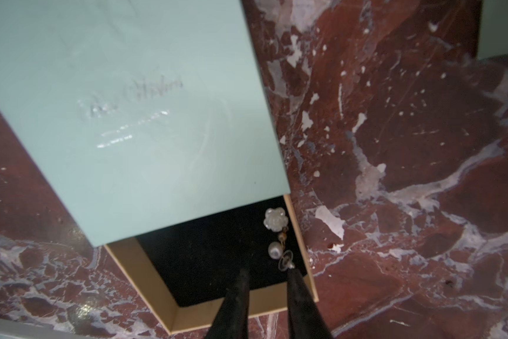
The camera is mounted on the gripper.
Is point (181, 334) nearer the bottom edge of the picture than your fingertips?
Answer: yes
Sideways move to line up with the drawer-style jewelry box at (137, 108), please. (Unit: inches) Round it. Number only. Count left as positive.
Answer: 2
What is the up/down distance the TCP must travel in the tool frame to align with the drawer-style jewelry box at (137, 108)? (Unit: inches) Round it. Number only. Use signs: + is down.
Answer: -3
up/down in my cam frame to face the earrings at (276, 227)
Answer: up
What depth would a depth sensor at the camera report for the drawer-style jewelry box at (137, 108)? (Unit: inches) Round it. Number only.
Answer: 3
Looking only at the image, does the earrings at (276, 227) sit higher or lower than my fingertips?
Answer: higher
